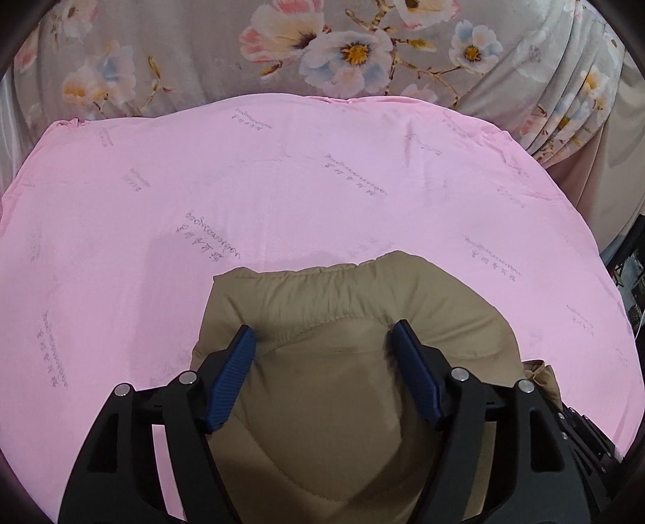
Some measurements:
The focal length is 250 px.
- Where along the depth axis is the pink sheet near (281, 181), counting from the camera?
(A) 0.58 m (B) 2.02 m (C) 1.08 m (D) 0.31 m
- (D)
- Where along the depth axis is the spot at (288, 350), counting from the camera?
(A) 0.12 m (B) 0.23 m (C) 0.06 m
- (A)
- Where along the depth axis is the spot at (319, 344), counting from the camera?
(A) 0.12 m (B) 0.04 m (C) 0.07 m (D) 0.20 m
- (A)
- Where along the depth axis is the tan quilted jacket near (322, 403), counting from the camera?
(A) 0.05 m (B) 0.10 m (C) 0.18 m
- (B)
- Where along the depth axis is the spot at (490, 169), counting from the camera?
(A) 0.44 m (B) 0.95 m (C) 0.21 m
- (A)
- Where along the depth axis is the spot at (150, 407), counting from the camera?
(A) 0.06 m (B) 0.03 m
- (A)
